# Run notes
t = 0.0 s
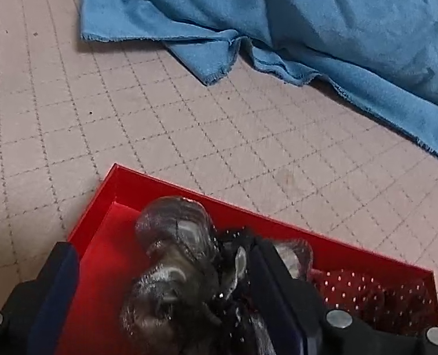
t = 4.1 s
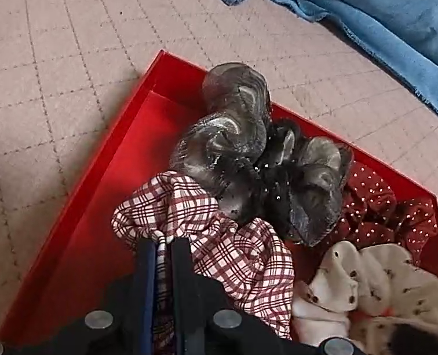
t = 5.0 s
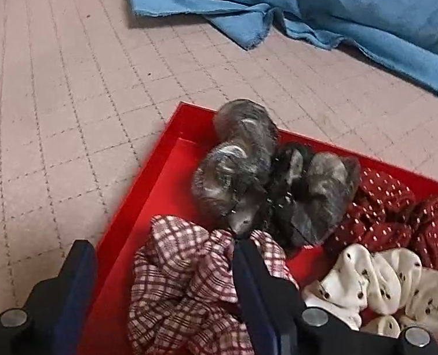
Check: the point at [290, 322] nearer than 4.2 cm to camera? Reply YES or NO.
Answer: NO.
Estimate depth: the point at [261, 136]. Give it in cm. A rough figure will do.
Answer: 21 cm.
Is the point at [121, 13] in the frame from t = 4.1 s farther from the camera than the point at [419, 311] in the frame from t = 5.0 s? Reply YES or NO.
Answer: YES.
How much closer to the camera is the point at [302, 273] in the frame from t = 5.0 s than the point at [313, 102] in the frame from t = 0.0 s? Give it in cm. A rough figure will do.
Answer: 19 cm.
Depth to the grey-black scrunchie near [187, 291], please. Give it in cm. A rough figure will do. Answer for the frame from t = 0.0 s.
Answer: 15 cm.
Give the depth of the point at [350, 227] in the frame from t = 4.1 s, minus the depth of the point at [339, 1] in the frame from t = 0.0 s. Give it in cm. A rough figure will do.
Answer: -17 cm.
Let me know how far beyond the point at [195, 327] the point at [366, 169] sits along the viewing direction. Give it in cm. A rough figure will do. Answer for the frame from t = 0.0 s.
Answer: 19 cm.
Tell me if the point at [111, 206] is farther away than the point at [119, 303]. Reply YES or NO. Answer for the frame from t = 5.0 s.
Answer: YES.
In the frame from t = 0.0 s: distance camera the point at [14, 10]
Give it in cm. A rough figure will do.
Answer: 38 cm.
